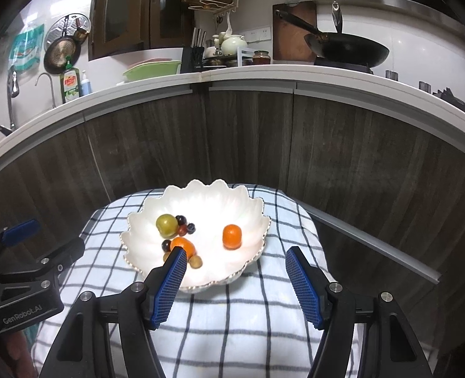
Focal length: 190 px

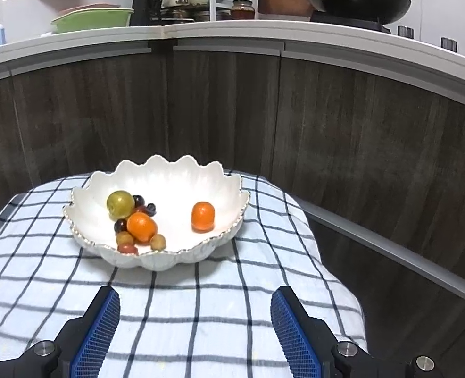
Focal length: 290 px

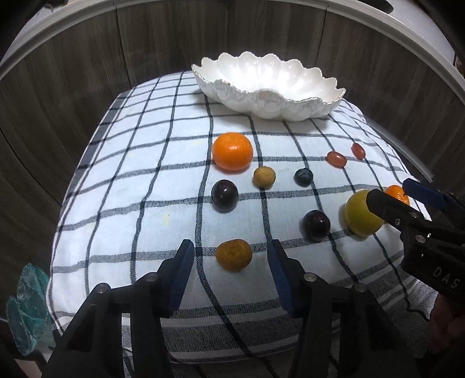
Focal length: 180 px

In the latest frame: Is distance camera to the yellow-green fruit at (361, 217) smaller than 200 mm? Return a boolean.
True

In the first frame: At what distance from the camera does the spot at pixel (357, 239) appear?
436 mm

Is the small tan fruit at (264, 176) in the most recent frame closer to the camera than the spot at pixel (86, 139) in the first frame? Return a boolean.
True

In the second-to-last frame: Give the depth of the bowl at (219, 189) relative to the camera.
507 mm

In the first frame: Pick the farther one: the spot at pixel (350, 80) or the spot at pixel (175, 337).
The spot at pixel (350, 80)

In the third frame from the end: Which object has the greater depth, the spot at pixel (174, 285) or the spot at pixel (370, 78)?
The spot at pixel (370, 78)

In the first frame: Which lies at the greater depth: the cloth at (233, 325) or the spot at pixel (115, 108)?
The spot at pixel (115, 108)

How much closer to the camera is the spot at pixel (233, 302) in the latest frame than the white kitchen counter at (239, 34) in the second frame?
460 mm

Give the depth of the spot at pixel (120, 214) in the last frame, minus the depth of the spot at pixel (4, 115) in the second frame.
-323 mm

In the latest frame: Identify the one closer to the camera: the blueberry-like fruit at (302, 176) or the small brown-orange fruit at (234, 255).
The small brown-orange fruit

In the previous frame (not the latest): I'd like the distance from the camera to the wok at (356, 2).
562 mm

